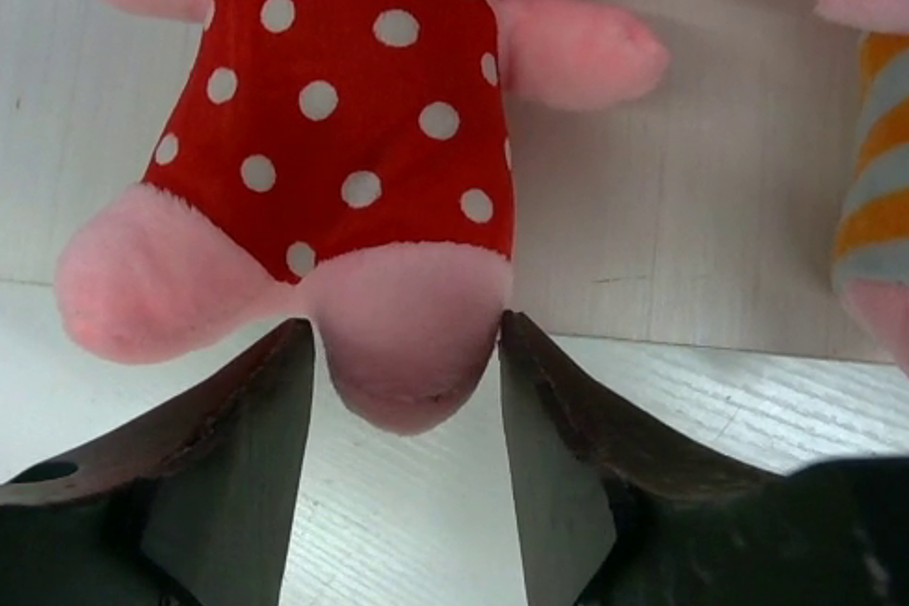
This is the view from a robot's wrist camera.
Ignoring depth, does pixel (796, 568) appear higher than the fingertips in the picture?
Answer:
No.
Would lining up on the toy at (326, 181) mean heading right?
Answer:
no
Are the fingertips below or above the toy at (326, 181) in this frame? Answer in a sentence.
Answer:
In the frame, the fingertips are below the toy at (326, 181).
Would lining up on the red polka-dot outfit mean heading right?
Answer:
no
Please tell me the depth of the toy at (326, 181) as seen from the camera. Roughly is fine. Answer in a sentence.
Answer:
It's about 137mm away.
